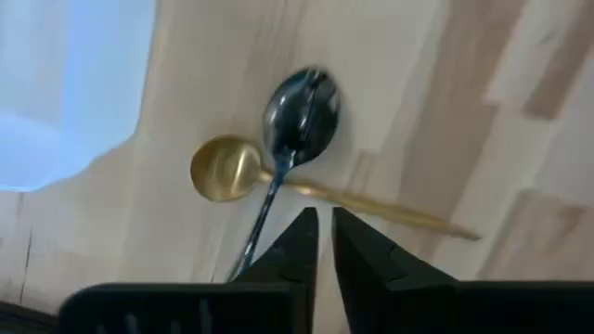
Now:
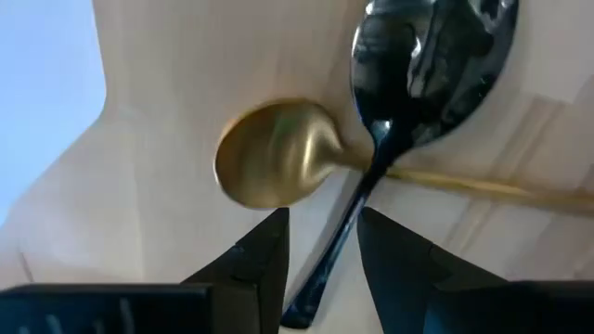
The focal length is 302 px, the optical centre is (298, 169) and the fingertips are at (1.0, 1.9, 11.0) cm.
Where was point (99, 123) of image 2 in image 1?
[127, 142]
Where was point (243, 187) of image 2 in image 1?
[206, 187]
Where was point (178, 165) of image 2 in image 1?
[166, 170]
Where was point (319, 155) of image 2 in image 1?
[249, 171]
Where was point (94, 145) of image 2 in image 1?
[118, 155]
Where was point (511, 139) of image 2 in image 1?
[353, 173]
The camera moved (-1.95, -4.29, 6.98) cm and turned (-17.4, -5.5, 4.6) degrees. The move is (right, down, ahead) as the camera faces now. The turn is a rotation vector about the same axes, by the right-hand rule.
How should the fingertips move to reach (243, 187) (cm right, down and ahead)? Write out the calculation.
In image 1: (206, 187)
Lens distortion: small
Without the rotation = (206, 187) rotated by (17.4, 5.5, -4.6) degrees = (233, 101)
Shift in y = 101 - 187 = -86 px
Pixels from centre = 101 - 169 = -68 px
Depth = (focal length * move down - pixels from centre * move ahead) / shift = (302 * (-4.29) - (-68) * 6.98) / (-86) = (-1295.58 - (-474.64)) / (-86) = -820.94 / (-86) = 9.5 cm
Right of the camera = (x - centre x) * depth / focal length = (243 - 298) * 9.5 / 302 = -1.7 cm
Down from the camera = (y - centre y) * depth / focal length = (187 - 169) * 9.5 / 302 = 0.6 cm
From the fingertips = (right, down, depth) - fingertips = (-1.7, 0.6, 9.5) - (1.0, 1.9, 11.0) = (-2.7, -1.3, -1.5) cm
Between the fingers? maybe
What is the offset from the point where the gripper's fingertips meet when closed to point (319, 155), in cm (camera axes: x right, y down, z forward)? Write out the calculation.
In image 1: (249, 171)
Lens distortion: small
Without the rotation = (249, 171) rotated by (17.4, 5.5, -4.6) degrees = (274, 80)
Shift in y = 80 - 155 = -75 px
Pixels from centre = 80 - 169 = -89 px
Depth = (focal length * move down - pixels from centre * move ahead) / shift = (302 * (-4.29) - (-89) * 6.98) / (-75) = (-1295.58 - (-621.22)) / (-75) = -674.36 / (-75) = 9.0 cm
Right of the camera = (x - centre x) * depth / focal length = (319 - 298) * 9.0 / 302 = 0.6 cm
Down from the camera = (y - centre y) * depth / focal length = (155 - 169) * 9.0 / 302 = -0.4 cm
From the fingertips = (right, down, depth) - fingertips = (0.6, -0.4, 9.0) - (1.0, 1.9, 11.0) = (-0.4, -2.3, -2.0) cm
Between the fingers? no
